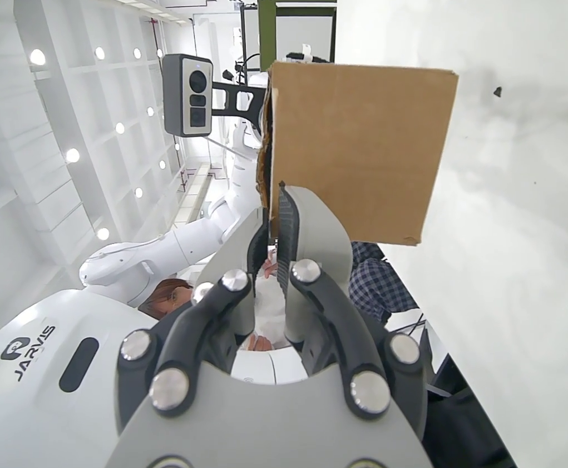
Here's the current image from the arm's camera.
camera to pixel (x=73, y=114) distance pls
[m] About 3.68 metres.
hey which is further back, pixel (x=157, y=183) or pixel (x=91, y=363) Pixel (x=157, y=183) is deeper.
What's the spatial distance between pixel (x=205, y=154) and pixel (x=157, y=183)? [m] Straight line: 1.30 metres.
